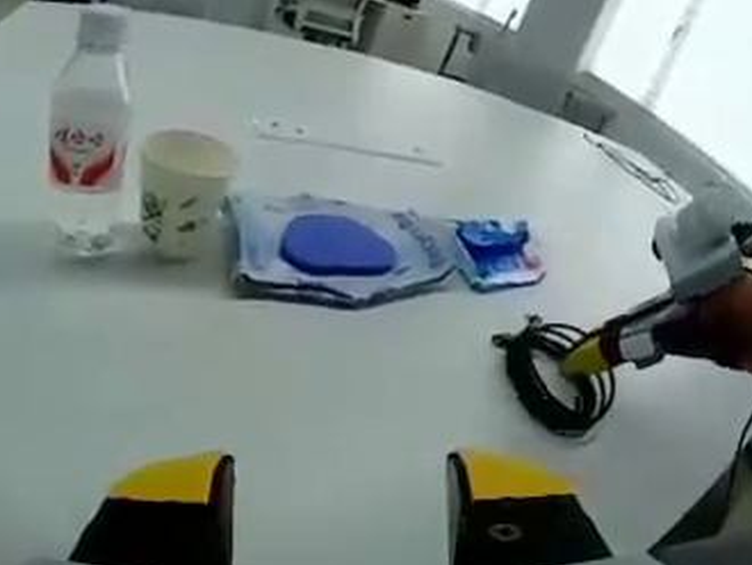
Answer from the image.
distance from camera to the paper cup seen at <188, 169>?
Looks like 32.6 centimetres.
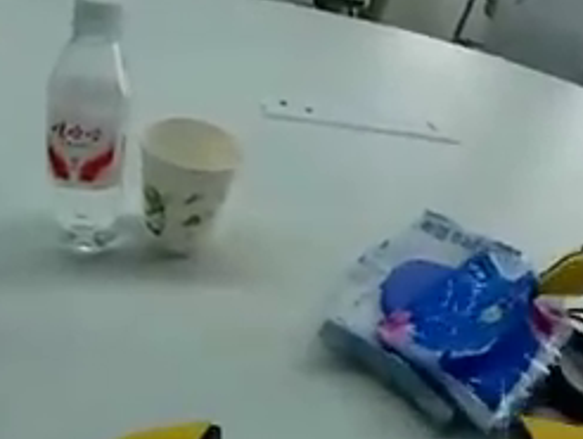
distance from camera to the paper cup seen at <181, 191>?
Looks like 31.0 centimetres.
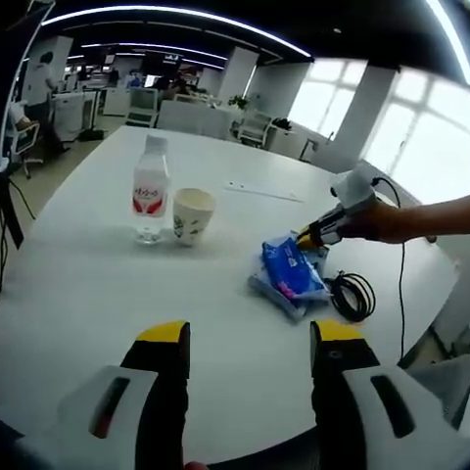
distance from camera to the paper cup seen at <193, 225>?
Looks like 31.7 centimetres.
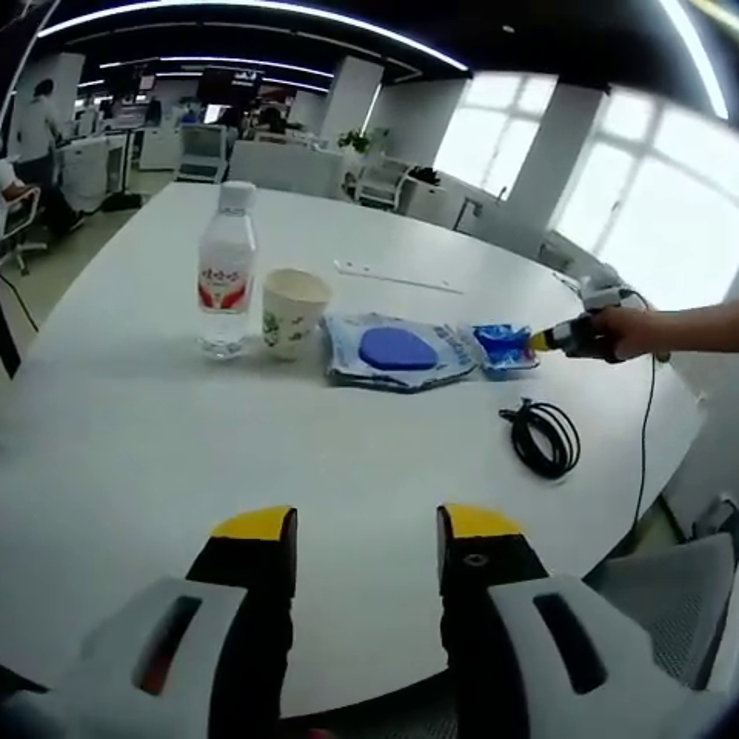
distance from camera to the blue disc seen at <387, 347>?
Looks like 40.4 centimetres.
